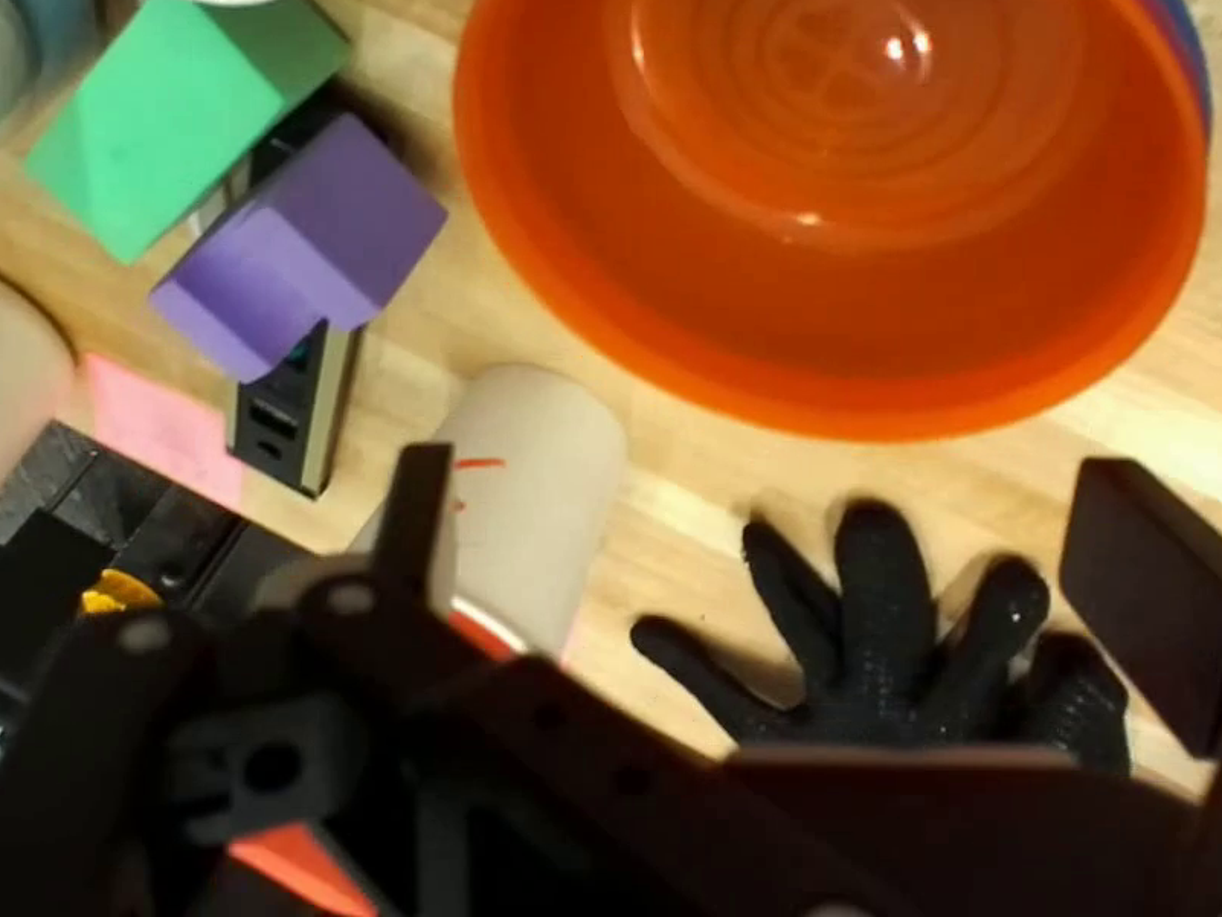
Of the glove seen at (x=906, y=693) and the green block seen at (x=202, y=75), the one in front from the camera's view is the green block.
